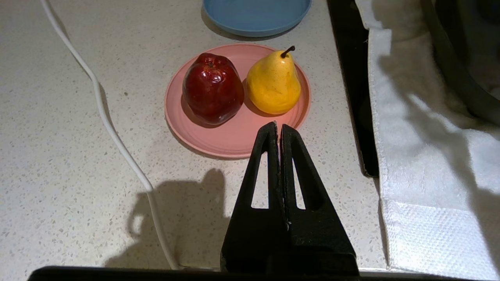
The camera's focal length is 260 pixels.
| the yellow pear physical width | 6.5 centimeters |
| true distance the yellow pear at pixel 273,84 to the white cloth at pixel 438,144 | 21.2 centimeters |
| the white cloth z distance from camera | 30.4 centimeters |
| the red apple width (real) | 6.8 centimeters |
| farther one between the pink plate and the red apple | the pink plate |
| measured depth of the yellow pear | 31.3 centimeters |
